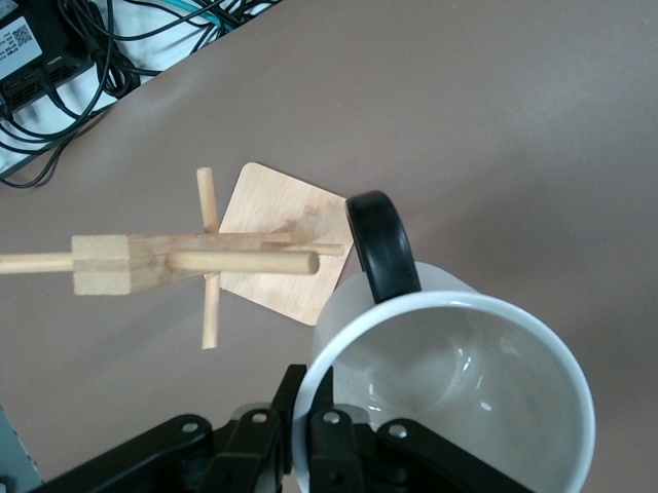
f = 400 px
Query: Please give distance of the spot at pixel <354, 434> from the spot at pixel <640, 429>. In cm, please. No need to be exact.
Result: 53 centimetres.
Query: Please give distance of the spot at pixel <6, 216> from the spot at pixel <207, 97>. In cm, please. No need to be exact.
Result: 32 centimetres.
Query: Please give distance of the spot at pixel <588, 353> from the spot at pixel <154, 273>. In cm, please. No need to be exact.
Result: 49 centimetres.
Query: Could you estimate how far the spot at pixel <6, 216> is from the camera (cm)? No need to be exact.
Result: 53 centimetres.
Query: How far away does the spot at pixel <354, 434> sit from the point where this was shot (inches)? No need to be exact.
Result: 4 inches.
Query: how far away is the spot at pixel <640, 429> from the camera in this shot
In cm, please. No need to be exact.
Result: 47 centimetres.
